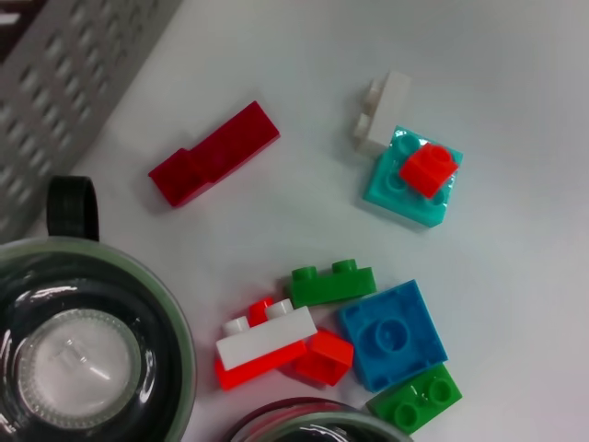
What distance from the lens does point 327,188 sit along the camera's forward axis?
0.734 feet

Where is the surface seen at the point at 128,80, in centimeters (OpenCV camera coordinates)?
(-5.6, -5.1, 19.8)

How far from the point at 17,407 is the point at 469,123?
0.663 feet

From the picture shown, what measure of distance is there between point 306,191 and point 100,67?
0.090 m

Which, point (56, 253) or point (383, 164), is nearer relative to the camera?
point (56, 253)

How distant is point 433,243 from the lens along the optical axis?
228 mm

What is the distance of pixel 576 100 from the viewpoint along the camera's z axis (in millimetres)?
253

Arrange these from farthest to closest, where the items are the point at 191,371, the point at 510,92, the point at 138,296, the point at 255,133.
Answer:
the point at 510,92
the point at 255,133
the point at 138,296
the point at 191,371

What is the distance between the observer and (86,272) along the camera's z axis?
178 millimetres

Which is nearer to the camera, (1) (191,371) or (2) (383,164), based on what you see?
(1) (191,371)

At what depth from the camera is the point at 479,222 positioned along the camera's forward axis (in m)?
0.233

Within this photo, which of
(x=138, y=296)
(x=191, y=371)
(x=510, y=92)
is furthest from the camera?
(x=510, y=92)

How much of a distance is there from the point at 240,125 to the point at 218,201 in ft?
0.098

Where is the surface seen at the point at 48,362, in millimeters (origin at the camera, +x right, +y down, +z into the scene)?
(-81, 47, 192)

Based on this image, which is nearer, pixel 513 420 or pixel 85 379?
pixel 85 379

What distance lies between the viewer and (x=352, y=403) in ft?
0.690

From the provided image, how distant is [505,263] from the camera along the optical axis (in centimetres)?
23.2

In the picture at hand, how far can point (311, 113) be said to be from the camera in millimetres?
228

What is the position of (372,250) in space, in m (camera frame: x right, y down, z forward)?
(0.033, 0.010, 0.223)

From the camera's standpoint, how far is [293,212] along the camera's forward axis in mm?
219

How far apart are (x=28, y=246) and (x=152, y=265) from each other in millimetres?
60

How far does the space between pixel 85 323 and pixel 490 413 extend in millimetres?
155

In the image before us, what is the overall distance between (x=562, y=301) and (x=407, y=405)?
0.274ft
